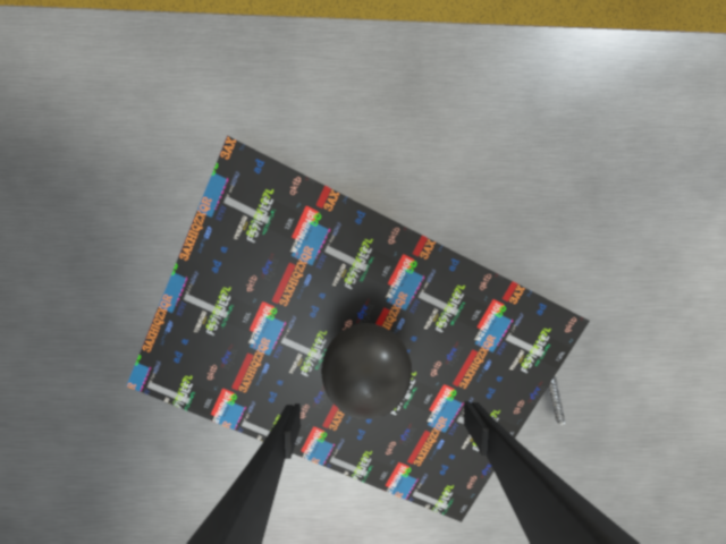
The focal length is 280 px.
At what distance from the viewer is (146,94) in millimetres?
162

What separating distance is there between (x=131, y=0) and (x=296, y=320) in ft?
4.624

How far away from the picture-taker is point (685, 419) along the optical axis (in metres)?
0.206

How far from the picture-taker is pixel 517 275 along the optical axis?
185mm

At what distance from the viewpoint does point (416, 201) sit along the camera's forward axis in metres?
0.176

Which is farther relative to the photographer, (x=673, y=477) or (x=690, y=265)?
(x=673, y=477)

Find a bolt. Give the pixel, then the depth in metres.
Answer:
(556, 401), 0.193 metres

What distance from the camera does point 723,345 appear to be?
197 mm

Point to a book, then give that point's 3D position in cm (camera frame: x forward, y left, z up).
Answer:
(323, 278), at (16.1, 2.2, -0.4)

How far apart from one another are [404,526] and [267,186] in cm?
26.2

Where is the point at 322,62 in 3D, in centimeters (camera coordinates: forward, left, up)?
(16.2, 2.3, 12.1)

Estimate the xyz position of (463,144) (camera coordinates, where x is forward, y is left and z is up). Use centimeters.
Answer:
(17.1, -6.1, 7.8)

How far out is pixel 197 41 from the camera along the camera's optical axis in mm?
159

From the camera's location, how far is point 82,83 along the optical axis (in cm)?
16.0

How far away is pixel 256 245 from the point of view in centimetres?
15.7

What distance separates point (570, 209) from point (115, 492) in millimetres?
370

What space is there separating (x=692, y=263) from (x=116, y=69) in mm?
377

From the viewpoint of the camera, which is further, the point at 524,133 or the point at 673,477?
the point at 673,477

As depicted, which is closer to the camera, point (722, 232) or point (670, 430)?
point (722, 232)

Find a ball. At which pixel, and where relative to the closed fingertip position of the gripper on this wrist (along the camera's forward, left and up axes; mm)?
(366, 371), offset (5, 7, 16)
